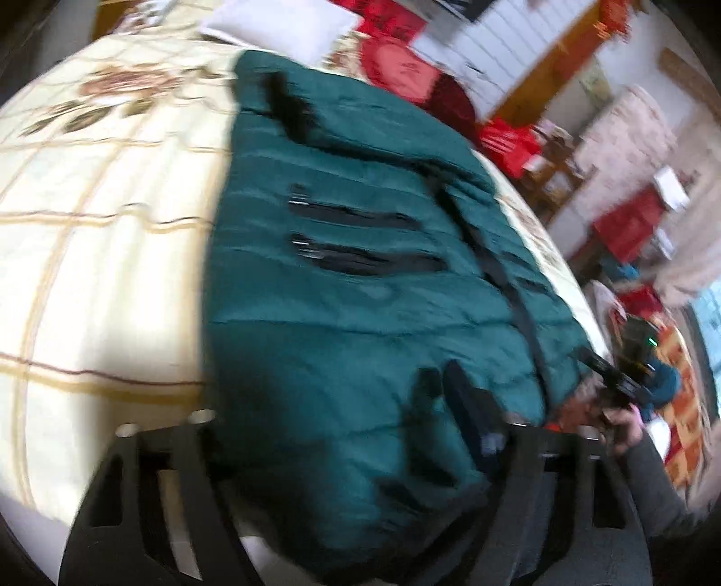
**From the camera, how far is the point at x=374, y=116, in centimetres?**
It's 24.3 centimetres away.

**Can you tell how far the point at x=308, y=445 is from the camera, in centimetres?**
Roughly 9.5 centimetres.

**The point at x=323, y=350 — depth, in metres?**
The point at x=323, y=350 sits about 0.119 metres away.

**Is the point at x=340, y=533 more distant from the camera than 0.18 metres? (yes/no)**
No.

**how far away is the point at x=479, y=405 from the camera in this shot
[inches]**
Somewhere near 3.2 inches.

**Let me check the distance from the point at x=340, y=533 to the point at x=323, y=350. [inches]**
I'd say 3.1 inches.

